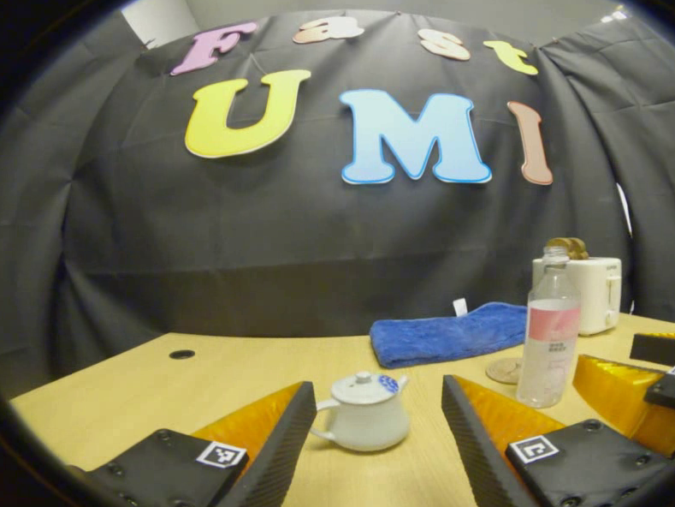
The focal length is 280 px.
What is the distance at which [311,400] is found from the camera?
0.127 m

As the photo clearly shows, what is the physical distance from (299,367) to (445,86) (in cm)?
90.8

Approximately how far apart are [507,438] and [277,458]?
3.32 inches

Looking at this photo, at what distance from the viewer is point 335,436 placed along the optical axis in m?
0.212

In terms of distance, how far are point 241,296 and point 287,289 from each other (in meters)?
0.113

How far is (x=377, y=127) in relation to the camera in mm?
631

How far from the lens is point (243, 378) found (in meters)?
0.383

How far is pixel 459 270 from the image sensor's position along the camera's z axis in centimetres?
60.9

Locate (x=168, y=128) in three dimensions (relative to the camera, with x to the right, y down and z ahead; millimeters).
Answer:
(-510, -417, 614)

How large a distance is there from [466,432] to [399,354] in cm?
34.9

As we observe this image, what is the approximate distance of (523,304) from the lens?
0.602 metres

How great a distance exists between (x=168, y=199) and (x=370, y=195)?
0.521 meters

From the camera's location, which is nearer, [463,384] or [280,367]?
[463,384]

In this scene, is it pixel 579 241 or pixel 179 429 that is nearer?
pixel 179 429

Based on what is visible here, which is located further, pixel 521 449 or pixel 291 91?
pixel 291 91

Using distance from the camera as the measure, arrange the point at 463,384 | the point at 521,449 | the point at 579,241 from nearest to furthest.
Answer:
the point at 521,449
the point at 463,384
the point at 579,241

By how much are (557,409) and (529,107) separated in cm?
96.1

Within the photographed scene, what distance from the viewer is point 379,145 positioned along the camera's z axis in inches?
24.73

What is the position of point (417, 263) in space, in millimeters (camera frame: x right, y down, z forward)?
(184, 25, 614)

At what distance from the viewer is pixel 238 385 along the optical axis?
356mm

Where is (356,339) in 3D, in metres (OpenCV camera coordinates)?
(0.039, 0.220, 0.588)

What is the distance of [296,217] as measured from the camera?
617 mm

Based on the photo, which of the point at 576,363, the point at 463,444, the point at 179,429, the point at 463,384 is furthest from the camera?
the point at 576,363
